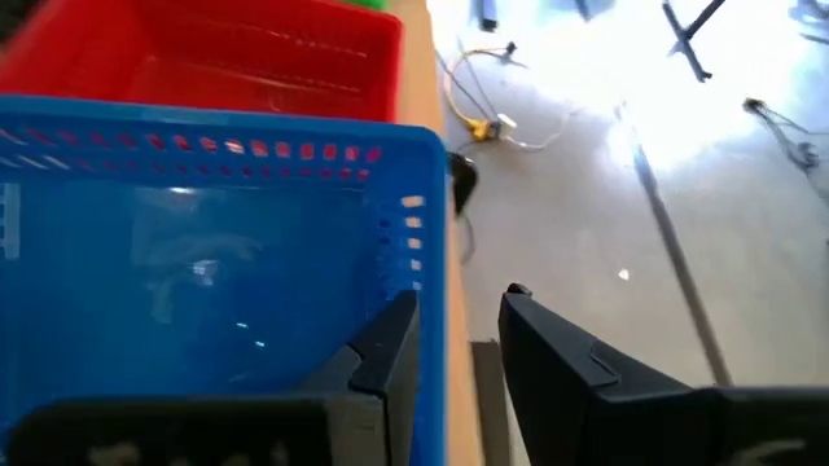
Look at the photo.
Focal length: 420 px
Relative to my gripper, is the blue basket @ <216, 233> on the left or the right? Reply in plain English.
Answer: Horizontally, the blue basket @ <216, 233> is offset from the gripper to the left.
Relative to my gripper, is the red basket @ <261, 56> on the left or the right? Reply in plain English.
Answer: Horizontally, the red basket @ <261, 56> is offset from the gripper to the left.
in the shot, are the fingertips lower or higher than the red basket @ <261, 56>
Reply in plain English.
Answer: The fingertips are lower in the shot.
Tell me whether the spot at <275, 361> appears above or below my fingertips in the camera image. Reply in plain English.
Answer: The spot at <275, 361> appears below the fingertips in the camera image.
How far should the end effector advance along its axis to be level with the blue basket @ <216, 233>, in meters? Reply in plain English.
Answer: In the pointing direction, the distance still to close between the jaws and the blue basket @ <216, 233> is 0.058 meters.
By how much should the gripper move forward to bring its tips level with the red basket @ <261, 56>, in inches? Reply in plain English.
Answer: Projected onto the approach axis, the distance from the fingertips to the red basket @ <261, 56> comes to 7.4 inches.
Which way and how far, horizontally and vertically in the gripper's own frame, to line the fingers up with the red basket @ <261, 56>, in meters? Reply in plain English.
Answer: Aligning the claw with the red basket @ <261, 56> in the gripper's frame takes 0.114 meters to the left and 0.068 meters up.
